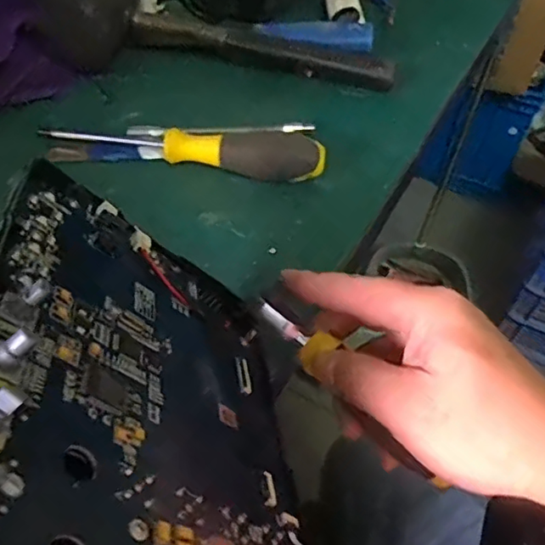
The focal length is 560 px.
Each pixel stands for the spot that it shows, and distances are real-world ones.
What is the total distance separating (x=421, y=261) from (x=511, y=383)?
1214 millimetres

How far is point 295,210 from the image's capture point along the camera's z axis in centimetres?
40.6

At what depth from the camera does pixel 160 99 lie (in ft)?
1.528

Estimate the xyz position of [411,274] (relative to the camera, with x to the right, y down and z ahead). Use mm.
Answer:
(353, 5, 1433)

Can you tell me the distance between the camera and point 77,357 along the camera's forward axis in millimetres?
181

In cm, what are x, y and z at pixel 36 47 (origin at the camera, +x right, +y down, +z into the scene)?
(-18.8, -17.9, 44.8)

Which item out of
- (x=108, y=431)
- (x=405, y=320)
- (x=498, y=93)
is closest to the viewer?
(x=108, y=431)

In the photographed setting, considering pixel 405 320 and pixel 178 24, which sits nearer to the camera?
pixel 405 320

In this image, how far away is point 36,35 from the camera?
1.478 feet

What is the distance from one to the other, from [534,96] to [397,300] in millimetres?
1372

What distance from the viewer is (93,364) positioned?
0.604ft

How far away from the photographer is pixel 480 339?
0.708ft

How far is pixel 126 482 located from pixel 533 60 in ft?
4.805

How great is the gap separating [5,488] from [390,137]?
39.0 centimetres

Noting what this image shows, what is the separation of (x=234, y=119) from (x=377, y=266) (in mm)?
1023

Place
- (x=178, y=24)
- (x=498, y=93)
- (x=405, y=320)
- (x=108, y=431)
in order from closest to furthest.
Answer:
(x=108, y=431) < (x=405, y=320) < (x=178, y=24) < (x=498, y=93)

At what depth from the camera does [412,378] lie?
0.220 metres

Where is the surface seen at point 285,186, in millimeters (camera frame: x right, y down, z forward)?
(10, -62, 407)

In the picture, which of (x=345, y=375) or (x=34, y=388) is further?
(x=345, y=375)

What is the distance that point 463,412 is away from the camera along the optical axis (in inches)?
8.12

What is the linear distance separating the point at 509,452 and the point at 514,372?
0.094ft

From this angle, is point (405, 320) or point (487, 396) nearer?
point (487, 396)

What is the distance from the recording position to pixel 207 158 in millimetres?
395
